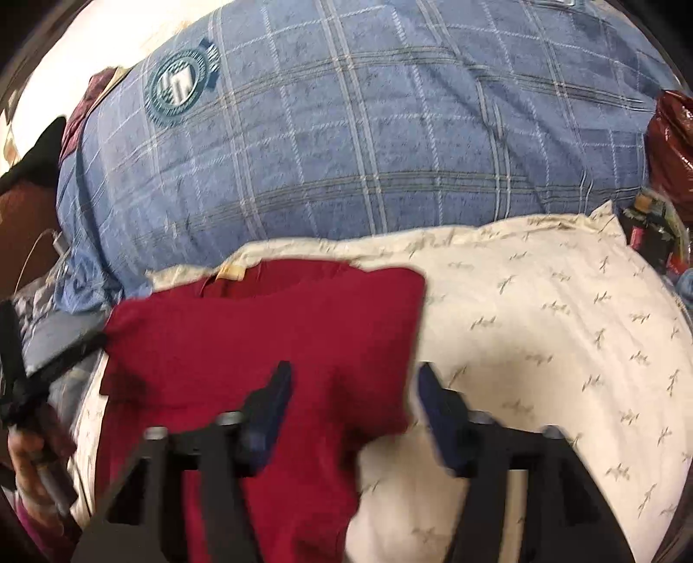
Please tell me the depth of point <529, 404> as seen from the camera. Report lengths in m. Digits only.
0.140

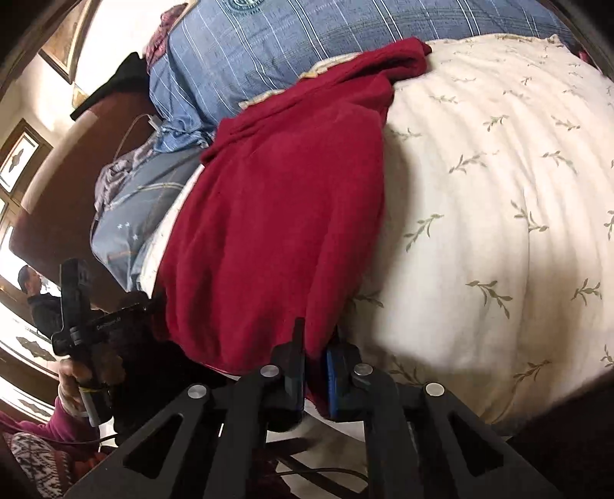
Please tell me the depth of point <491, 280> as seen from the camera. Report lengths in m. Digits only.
0.081

